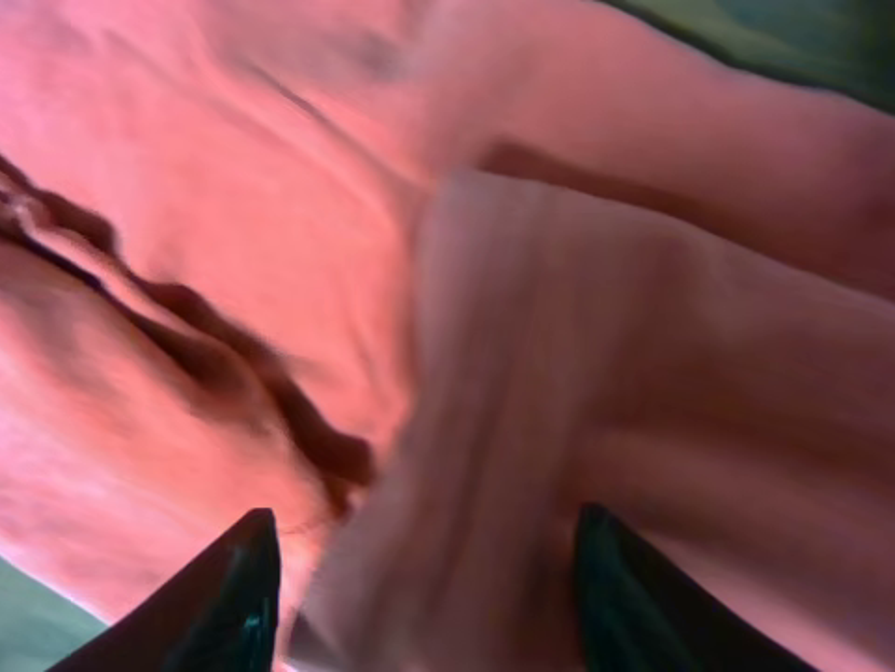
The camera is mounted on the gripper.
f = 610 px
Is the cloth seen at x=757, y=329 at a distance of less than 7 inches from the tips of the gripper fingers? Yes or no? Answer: yes
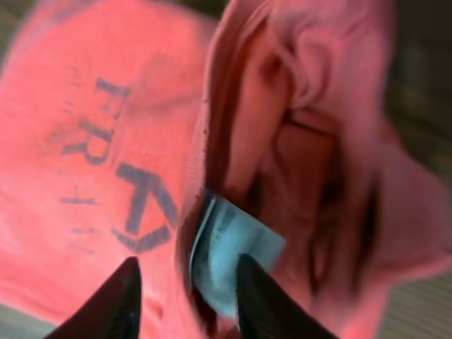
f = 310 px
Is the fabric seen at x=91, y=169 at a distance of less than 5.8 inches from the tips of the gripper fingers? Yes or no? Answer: yes
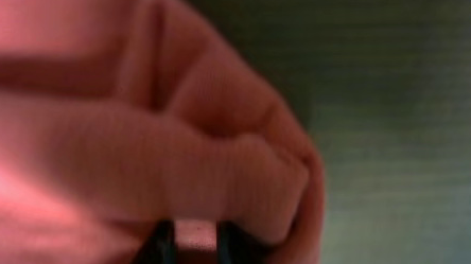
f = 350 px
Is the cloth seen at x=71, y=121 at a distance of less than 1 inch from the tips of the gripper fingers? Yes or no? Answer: no
